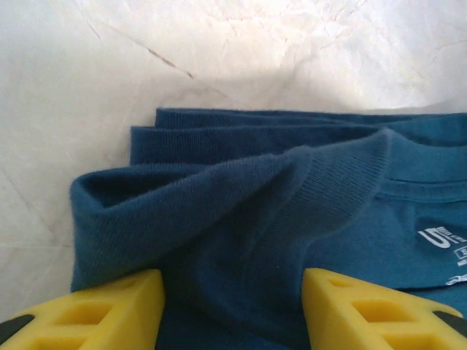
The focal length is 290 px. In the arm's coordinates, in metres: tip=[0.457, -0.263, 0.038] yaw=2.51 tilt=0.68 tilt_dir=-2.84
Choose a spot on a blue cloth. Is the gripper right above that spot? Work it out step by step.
Blue cloth: pixel (230, 200)
Spot straight below the gripper: (231, 284)
Offset right in the picture ≈ -0.007 m
Offset up in the picture ≈ 0.027 m
Picture right, in the arm's axes = (cos(yaw), sin(yaw)) = (cos(2.51), sin(2.51)) = (-0.807, 0.590)
Picture up, in the arm's axes = (-sin(yaw), cos(yaw)) = (-0.590, -0.807)
Move = offset right · picture right + offset up · picture up = -0.007 · (-0.807, 0.590) + 0.027 · (-0.590, -0.807) = (-0.010, -0.026) m
Target = tip + move = (0.457, -0.263) + (-0.010, -0.026) = (0.447, -0.289) m
Length of the move = √((-0.010)² + (-0.026)²) = 0.028 m
Lined up (within 0.02 m)? 0.028 ≥ 0.02, so no
